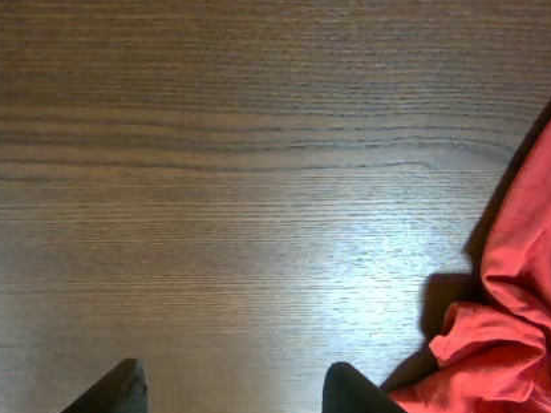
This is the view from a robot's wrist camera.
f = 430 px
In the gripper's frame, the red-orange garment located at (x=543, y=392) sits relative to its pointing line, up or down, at 5 in down.
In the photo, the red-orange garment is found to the right of the gripper.
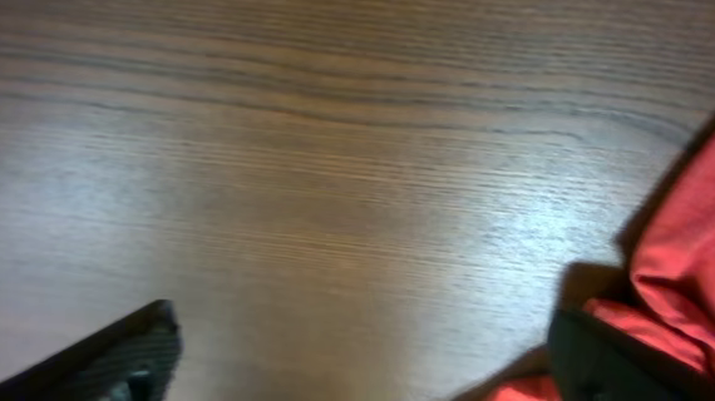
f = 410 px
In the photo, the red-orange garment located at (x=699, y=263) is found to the right of the gripper.
